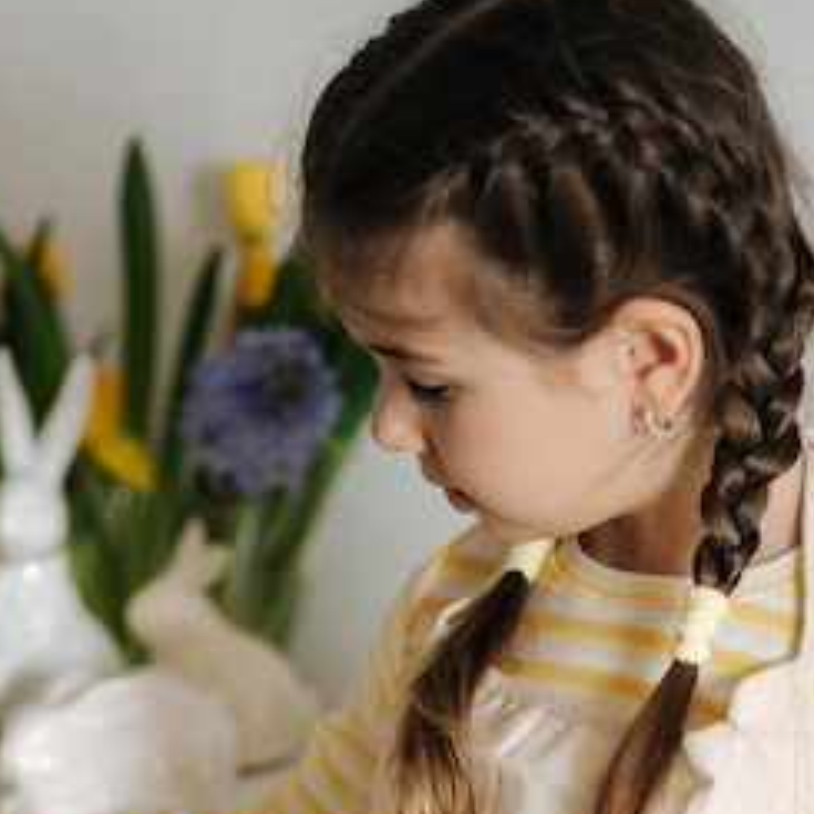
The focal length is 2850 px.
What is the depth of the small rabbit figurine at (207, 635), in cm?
151.6
